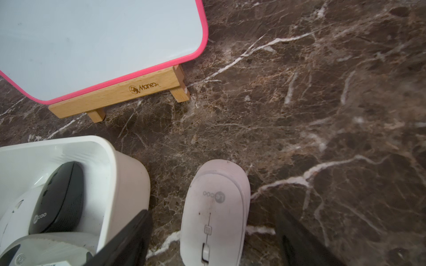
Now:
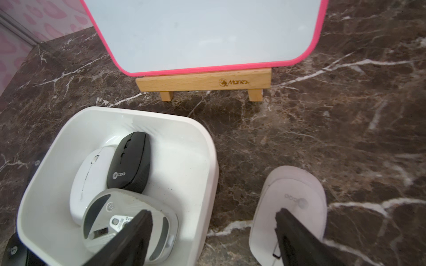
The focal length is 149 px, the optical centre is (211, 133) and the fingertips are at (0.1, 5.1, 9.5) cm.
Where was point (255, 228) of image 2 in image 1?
[182, 237]
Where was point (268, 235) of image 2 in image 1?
[194, 241]
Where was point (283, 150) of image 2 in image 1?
[212, 144]
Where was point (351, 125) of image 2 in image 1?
[269, 104]
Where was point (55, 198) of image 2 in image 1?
out of view
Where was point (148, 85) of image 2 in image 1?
[63, 109]
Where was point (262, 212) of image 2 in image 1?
[186, 217]
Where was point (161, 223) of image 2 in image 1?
[84, 260]
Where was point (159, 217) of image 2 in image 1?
[81, 255]
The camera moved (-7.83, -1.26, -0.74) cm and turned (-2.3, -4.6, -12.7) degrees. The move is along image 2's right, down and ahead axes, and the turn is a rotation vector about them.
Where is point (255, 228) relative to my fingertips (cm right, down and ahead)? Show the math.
Match in image 1: (182, 237)
Lens distortion: small
With the camera's turn undone = (182, 237) rotated by (2.3, 4.6, 12.7) degrees = (174, 220)
Disparity in x = 174 - 255 = -81 px
Pixels from centre = 174 - 211 = -37 px
Depth = (focal length × move right - pixels from centre × move ahead) / disparity = (149 × (-7.83) - (-37) × (-0.74)) / (-81) = (-1166.67 - 27.38) / (-81) = -1194.05 / (-81) = 14.7 cm
Right of the camera ≈ 4.4 cm
Down from the camera ≈ 8.7 cm
Offset = (right, down, depth) - fingertips = (4.4, 8.7, 14.7) - (0.1, 5.1, 9.5) = (4.3, 3.6, 5.2) cm
Would the fingertips close on that exact spot? no
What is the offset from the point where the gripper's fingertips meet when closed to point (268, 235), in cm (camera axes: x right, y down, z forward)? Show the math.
Match in image 1: (194, 241)
Lens distortion: small
With the camera's turn undone = (194, 241) rotated by (2.3, 4.6, 12.7) degrees = (184, 226)
Disparity in x = 184 - 268 = -84 px
Pixels from centre = 184 - 211 = -27 px
Depth = (focal length × move right - pixels from centre × move ahead) / disparity = (149 × (-7.83) - (-27) × (-0.74)) / (-84) = (-1166.67 - 19.98) / (-84) = -1186.65 / (-84) = 14.1 cm
Right of the camera ≈ 5.4 cm
Down from the camera ≈ 8.9 cm
Offset = (right, down, depth) - fingertips = (5.4, 8.9, 14.1) - (0.1, 5.1, 9.5) = (5.3, 3.8, 4.6) cm
Would the fingertips close on that exact spot? no
